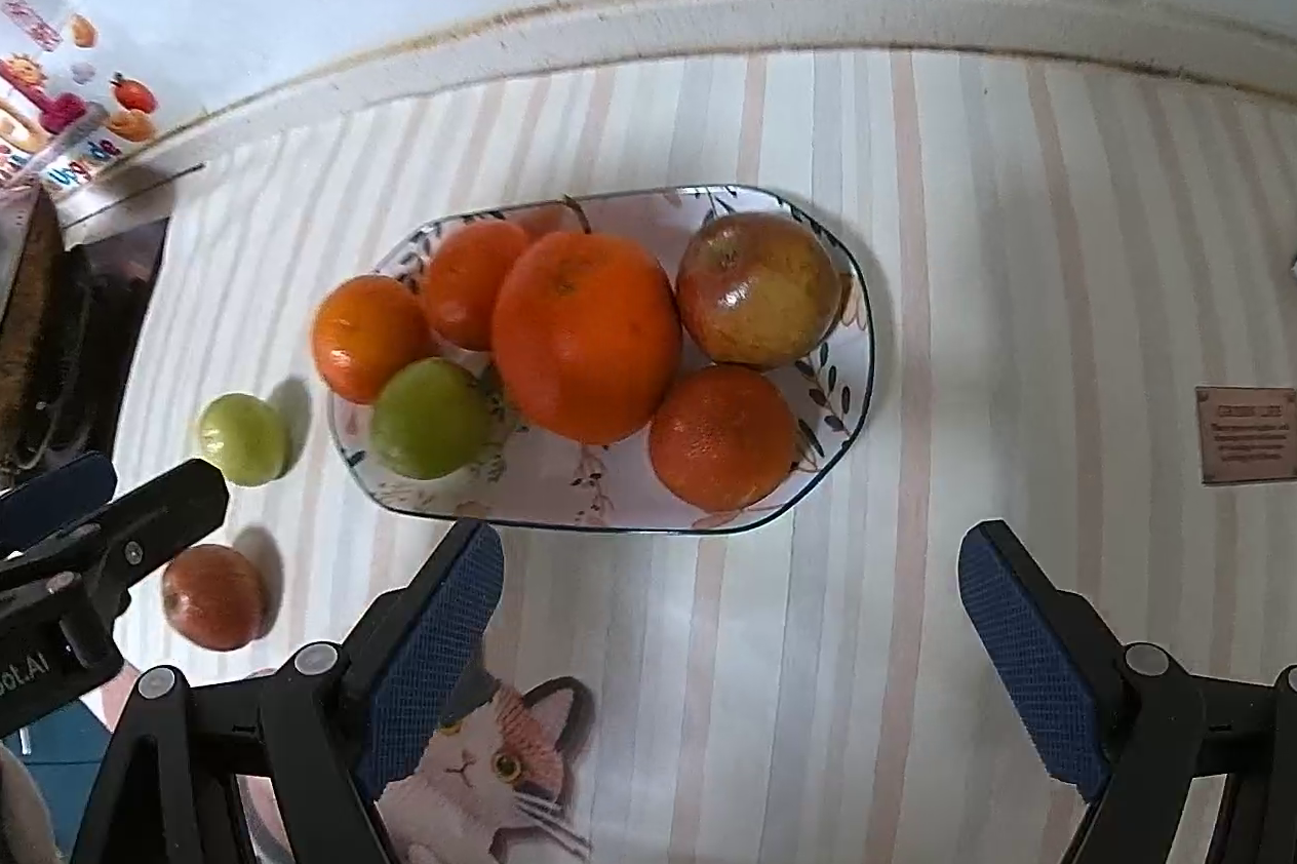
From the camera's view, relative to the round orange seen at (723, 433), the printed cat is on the left.
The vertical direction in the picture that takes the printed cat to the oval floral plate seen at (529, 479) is up.
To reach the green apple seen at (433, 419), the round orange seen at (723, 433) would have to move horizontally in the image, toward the left.
